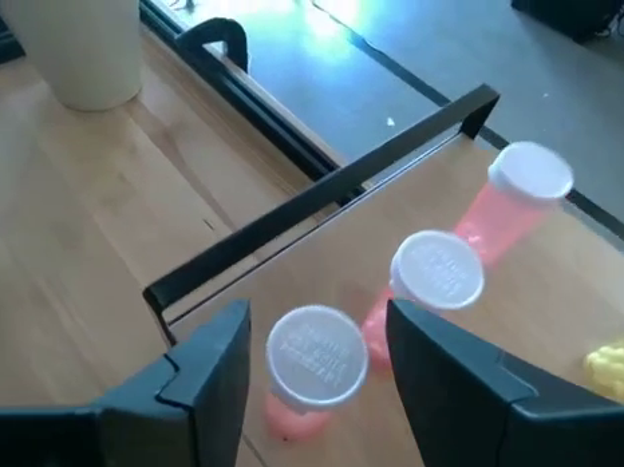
offset from gripper axis to the white cap at pixel <316, 345> (inches; positive means right and down) ... (-0.1, 0.4)
fingertips to the pink bottle at pixel <530, 174> along approach axis (inches) ... 2.2
the pink bottle at pixel <530, 174> alignment move from the gripper axis (inches; count right and down as positive) ... (3.0, -0.9)
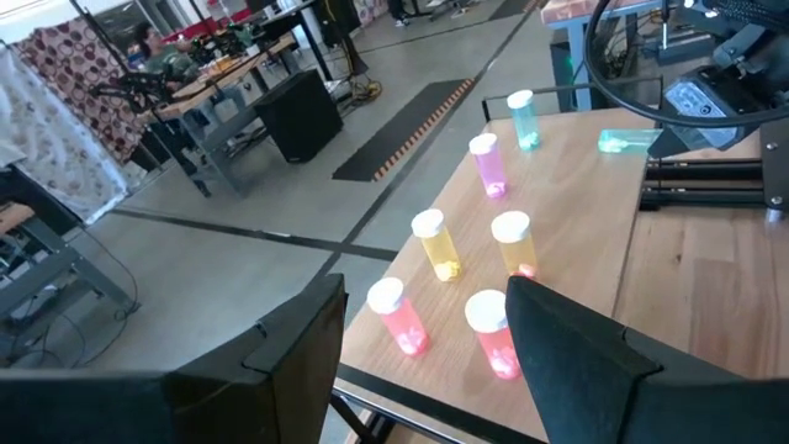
offset from gripper axis to the pink bottle at pixel <390, 304> (inches; positive means right and down) ... (-0.6, 3.3)
fingertips to the pink-lilac bottle at pixel <483, 146> along approach axis (inches) ... 11.3
the pale blue-green bottle at pixel <522, 99> alignment move from the gripper axis (inches; positive means right and down) ... (4.8, -1.4)
